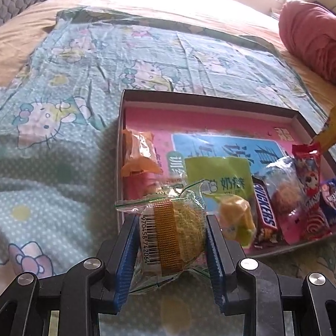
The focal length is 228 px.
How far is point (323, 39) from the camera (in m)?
0.59
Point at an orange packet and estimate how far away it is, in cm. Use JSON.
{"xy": [137, 153], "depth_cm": 22.2}
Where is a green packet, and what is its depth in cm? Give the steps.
Pixel: (222, 179)
Edges: (218, 156), (219, 195)
Apparent size = √((219 − 218)² + (195 − 156)²) = 39 px
Physical size ≈ 3.8 cm
Distance from the camera = focal length × physical size ÷ apparent size = 228 × 3.8 ÷ 39 = 22.2 cm
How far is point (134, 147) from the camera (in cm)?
22.8
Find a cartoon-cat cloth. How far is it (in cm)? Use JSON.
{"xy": [31, 138], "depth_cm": 21.9}
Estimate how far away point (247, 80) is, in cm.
46.0
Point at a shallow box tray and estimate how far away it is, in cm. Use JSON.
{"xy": [208, 101], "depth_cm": 32.1}
